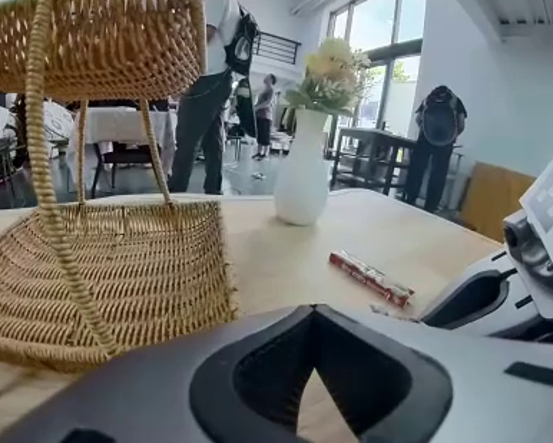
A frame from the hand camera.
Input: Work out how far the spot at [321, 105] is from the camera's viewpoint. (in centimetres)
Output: approx. 29.5 cm
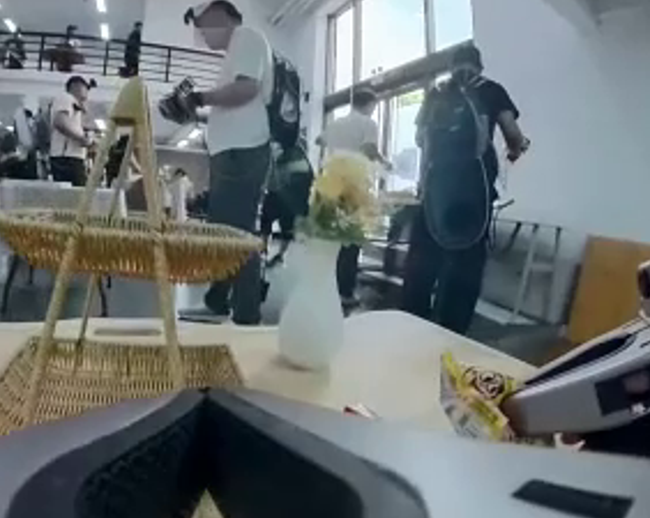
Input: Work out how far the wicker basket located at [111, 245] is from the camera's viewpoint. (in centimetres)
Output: approx. 19.2 cm
